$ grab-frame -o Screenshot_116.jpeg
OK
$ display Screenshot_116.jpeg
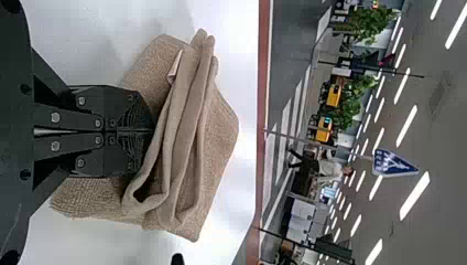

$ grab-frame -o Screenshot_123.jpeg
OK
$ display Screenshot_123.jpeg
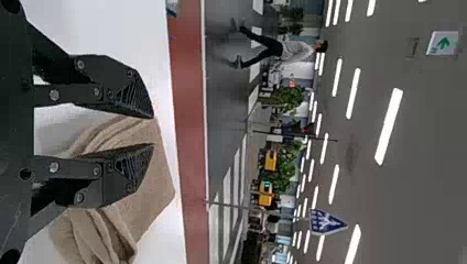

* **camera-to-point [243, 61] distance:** 5.66 metres
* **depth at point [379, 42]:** 4.66 metres
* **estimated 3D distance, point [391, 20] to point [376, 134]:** 2.04 metres
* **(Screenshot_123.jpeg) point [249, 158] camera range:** 7.80 metres
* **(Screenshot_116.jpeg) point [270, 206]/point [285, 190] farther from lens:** point [285, 190]
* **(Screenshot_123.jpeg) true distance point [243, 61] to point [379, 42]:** 2.82 metres
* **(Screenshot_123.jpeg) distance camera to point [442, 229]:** 2.42 metres
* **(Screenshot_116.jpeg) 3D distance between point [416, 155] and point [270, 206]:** 3.42 metres
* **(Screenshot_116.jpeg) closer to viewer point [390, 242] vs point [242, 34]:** point [242, 34]
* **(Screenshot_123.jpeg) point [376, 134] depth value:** 4.32 metres
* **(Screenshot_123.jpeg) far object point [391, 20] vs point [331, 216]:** point [391, 20]
